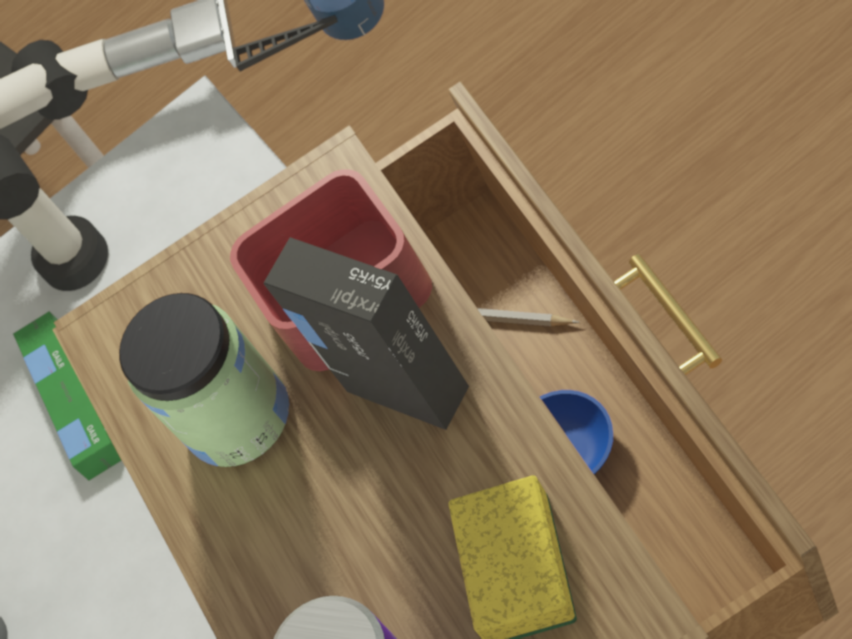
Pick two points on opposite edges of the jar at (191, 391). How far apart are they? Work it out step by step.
Real size ~ 8.0 cm
Endpoints: (162, 421), (246, 337)
Size in pixels = sqrt((246 - 162)**2 + (421 - 337)**2) = 119 px
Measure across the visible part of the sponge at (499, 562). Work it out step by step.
Real size ~ 6.4 cm
Endpoints: (463, 571), (560, 549)
Size in pixels = sqrt((560 - 463)**2 + (571 - 549)**2) = 99 px
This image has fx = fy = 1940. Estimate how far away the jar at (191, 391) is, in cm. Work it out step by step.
Distance = focal length * real size / size in pixels = 1940 * 8.0 / 119 = 130.4 cm
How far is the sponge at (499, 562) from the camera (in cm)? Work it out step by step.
Distance = focal length * real size / size in pixels = 1940 * 6.4 / 99 = 125.4 cm
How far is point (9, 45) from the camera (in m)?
3.34
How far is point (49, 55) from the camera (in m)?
2.03
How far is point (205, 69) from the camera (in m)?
3.19
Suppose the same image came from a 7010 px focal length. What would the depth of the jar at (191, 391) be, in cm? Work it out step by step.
Distance = focal length * real size / size in pixels = 7010 * 8.0 / 119 = 471.3 cm
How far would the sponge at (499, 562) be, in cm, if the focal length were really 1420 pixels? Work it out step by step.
Distance = focal length * real size / size in pixels = 1420 * 6.4 / 99 = 91.8 cm
